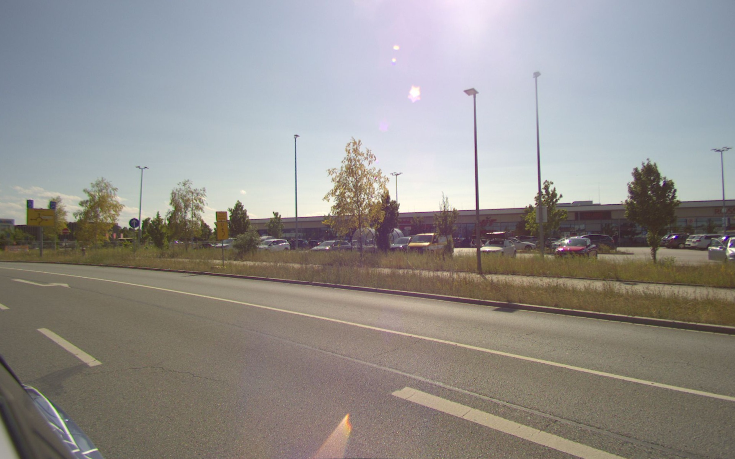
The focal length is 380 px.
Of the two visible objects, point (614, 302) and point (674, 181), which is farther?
point (674, 181)

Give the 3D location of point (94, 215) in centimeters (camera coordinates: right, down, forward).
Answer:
(-2731, -125, 3902)

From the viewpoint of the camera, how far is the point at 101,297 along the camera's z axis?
386 inches

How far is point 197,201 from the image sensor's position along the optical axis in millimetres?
32819

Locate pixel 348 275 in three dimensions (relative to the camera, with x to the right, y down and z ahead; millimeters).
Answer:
(-474, 1587, 13113)

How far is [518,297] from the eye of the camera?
9.32m

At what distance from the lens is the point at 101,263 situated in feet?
78.3

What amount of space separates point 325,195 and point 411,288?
39.3ft

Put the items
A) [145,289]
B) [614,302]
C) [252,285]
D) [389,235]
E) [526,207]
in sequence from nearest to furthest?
[614,302] < [145,289] < [252,285] < [389,235] < [526,207]

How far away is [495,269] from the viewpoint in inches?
587

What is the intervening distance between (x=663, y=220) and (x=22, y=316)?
22.9 m

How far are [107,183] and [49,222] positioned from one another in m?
10.9

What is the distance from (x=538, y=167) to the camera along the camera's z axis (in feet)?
70.0

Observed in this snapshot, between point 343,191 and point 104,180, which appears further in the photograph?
point 104,180

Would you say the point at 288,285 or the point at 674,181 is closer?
the point at 288,285

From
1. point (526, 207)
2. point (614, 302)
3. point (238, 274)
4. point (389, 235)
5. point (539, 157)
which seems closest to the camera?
point (614, 302)

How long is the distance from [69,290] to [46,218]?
2676 cm

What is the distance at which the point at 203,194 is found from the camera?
3380cm

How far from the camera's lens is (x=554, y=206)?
34.3 m

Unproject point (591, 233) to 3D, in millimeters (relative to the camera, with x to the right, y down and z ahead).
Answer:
(34899, 815, 58059)

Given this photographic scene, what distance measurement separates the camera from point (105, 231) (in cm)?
3943

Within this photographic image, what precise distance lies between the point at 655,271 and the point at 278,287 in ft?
41.4

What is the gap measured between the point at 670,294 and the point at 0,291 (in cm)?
1762
